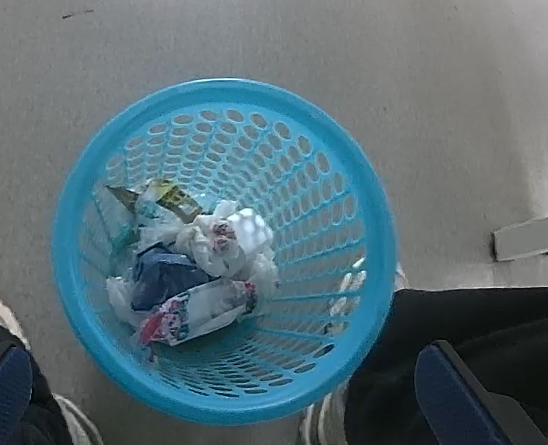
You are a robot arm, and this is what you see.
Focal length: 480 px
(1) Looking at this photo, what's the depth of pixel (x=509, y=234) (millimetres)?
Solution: 751 millimetres.
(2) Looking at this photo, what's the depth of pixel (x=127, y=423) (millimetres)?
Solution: 528 millimetres.
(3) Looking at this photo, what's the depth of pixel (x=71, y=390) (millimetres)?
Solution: 513 millimetres.
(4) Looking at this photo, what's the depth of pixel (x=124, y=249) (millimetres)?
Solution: 560 millimetres.
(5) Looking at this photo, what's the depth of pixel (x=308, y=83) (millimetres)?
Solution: 725 millimetres.
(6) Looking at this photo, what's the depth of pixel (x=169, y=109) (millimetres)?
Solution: 378 millimetres.
